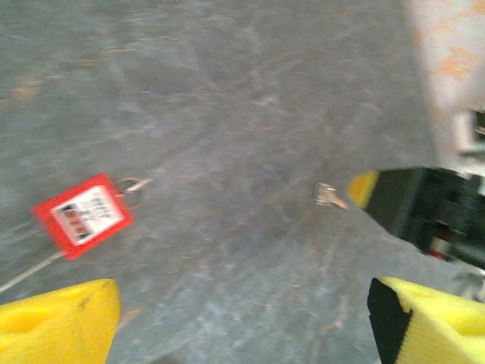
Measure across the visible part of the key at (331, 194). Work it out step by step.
Actual size ≈ 2.3 cm
Opposite edges: (330, 206), (333, 186)
Size in pixels = sqrt((333 - 330)^2 + (206 - 186)^2) = 20 px
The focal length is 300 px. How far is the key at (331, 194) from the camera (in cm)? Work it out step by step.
Depth = focal length * actual size / size in pixels = 300 * 2.3 / 20 = 34.5 cm
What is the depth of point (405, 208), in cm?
23.3
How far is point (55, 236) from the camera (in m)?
0.176
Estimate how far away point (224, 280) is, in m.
0.258
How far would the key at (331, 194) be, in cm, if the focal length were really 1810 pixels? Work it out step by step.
Depth = focal length * actual size / size in pixels = 1810 * 2.3 / 20 = 208.2 cm
